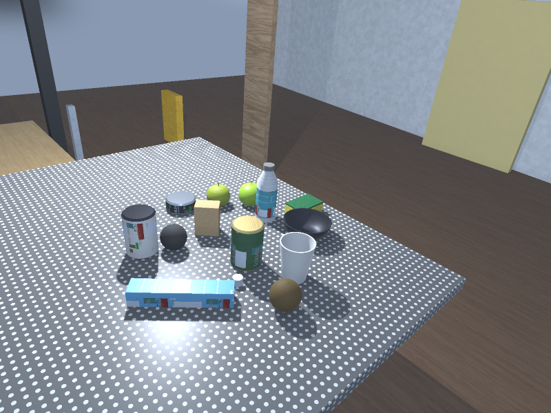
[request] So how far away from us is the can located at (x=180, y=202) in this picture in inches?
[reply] About 42.2 in
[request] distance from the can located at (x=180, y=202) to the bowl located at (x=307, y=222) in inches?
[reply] About 14.0 in
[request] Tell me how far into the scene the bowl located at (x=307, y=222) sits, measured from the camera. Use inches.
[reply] About 42.3 in
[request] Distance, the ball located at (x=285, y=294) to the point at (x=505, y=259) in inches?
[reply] About 77.2 in
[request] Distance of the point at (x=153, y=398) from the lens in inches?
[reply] About 23.6 in
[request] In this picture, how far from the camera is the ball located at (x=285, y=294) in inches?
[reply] About 29.4 in
